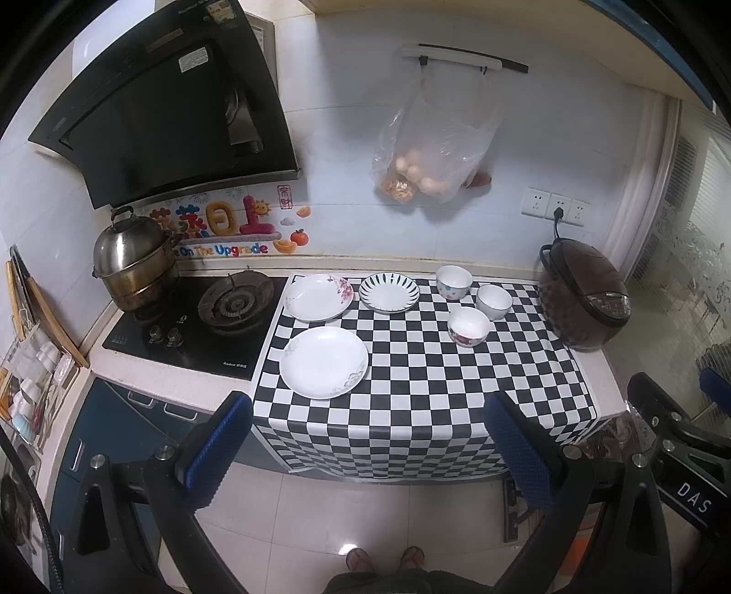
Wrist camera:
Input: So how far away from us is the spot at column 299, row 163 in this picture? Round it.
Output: About 28 in
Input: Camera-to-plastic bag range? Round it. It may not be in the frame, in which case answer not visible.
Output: About 23 in
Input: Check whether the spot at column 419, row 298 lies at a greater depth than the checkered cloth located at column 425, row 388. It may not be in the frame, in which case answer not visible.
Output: Yes
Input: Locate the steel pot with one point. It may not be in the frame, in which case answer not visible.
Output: column 132, row 269
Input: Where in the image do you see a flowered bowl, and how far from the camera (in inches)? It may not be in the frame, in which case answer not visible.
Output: column 469, row 326, 26 in
